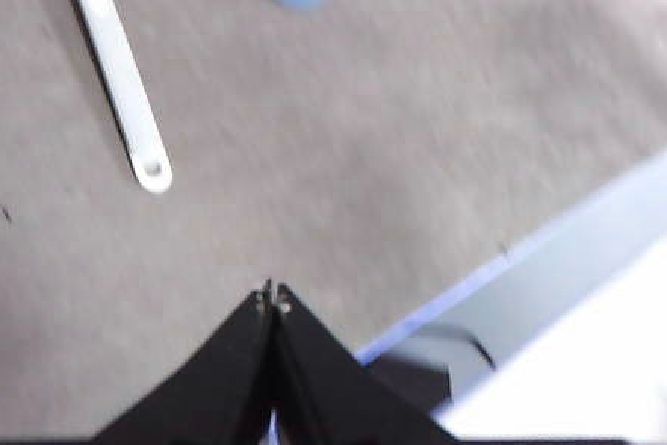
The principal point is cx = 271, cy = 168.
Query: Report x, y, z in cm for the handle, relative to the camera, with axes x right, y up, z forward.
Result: -8.1, 4.7, 38.1
